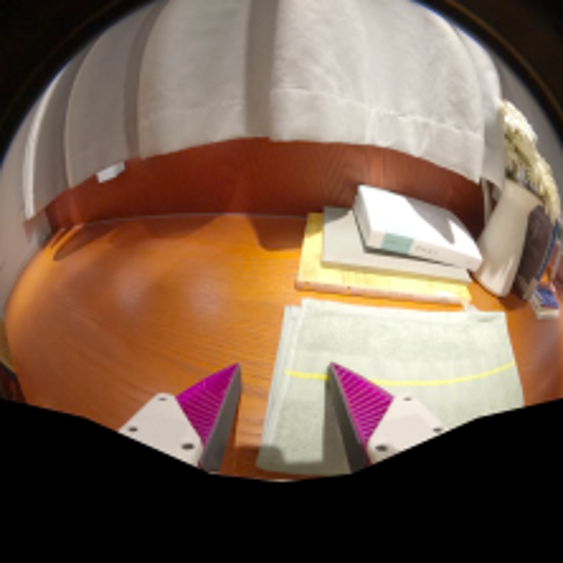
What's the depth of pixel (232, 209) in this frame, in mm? 460 millimetres.
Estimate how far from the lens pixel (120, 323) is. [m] 0.245 metres.
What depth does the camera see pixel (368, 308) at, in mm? 251 millimetres.
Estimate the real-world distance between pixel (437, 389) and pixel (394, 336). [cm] 8.3 centimetres.
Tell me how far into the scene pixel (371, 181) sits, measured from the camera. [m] 0.364 metres.
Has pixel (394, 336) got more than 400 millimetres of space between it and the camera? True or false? False.
